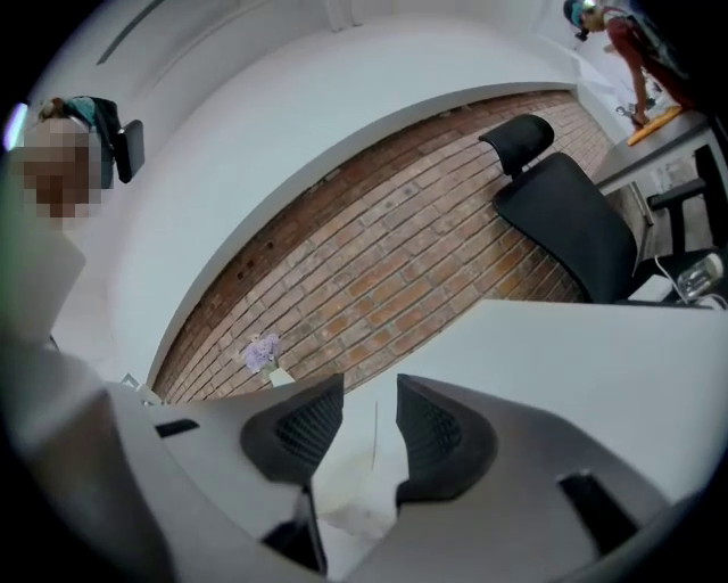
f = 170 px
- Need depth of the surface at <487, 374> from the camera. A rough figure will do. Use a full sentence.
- The estimated depth of the surface at <487, 374> from the camera is 245 mm.
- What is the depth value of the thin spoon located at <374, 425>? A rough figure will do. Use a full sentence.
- From the viewpoint of this photo, the thin spoon located at <374, 425> is 318 mm away.
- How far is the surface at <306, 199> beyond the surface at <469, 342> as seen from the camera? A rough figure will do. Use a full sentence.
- Behind the surface at <469, 342>, at a greater camera distance, sits the surface at <306, 199>, by 245 mm.
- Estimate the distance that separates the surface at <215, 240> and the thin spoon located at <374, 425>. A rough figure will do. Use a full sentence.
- A string stretched from the surface at <215, 240> to the thin spoon located at <374, 425> would measure 782 mm.
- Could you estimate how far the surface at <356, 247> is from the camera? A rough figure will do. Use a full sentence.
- Measured from the camera, the surface at <356, 247> is 590 mm away.
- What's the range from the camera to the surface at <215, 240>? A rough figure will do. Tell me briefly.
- The surface at <215, 240> is at a depth of 511 mm.
